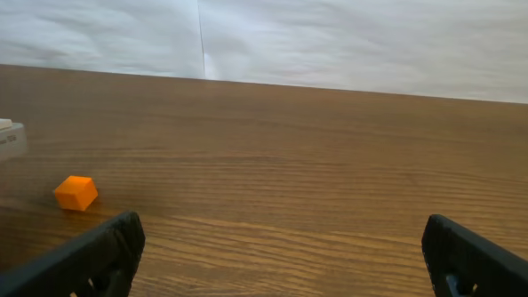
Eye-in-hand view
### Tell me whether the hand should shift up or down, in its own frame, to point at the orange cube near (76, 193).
down

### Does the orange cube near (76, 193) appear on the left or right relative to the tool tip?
left

